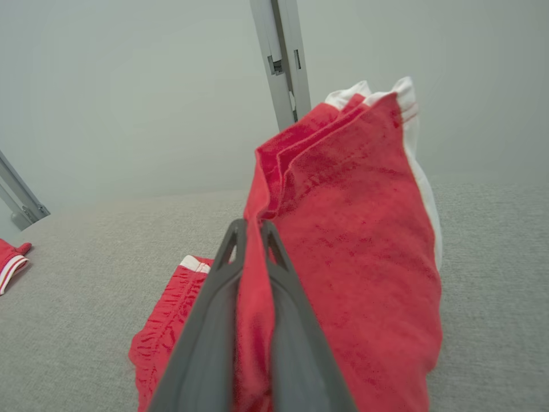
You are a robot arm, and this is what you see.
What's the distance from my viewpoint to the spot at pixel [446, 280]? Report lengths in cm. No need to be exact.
23 cm
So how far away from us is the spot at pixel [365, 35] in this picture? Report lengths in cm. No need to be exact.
52 cm
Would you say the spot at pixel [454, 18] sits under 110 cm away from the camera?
Yes
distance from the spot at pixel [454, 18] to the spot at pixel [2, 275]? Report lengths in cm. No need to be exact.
78 cm
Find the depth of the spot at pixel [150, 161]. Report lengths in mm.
772 mm
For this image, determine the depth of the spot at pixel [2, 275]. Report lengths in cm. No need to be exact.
33 cm
